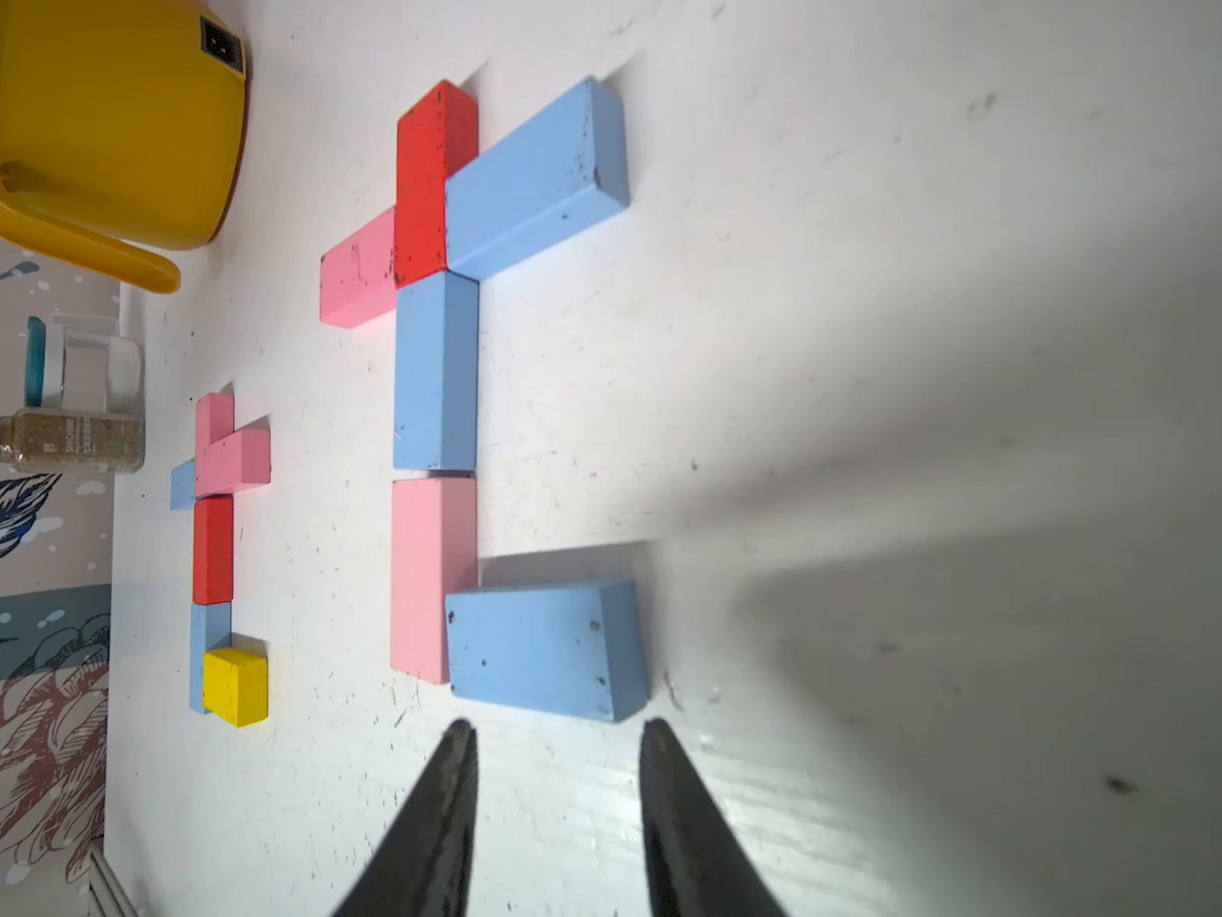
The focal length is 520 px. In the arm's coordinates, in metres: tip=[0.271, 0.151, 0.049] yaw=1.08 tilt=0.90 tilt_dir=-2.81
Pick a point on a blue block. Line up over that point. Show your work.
Blue block: at (541, 648)
Spot straight below the gripper: (669, 694)
Offset right in the image: about -0.027 m
Offset up in the image: about 0.008 m
Image right, in the arm's axes = (cos(yaw), sin(yaw)) = (cos(1.08), sin(1.08)) = (0.471, 0.882)
Image up, in the arm's axes = (-sin(yaw), cos(yaw)) = (-0.882, 0.471)
Move = offset right * image right + offset up * image up = -0.027 * (0.471, 0.882) + 0.008 * (-0.882, 0.471) = (-0.020, -0.020) m
New position = tip + move = (0.271, 0.151) + (-0.020, -0.020) = (0.251, 0.131) m
Distance to move = sqrt((-0.020)^2 + (-0.020)^2) = 0.028 m
Lined up before moving (within 0.02 m)? 0.028 >= 0.02, so no
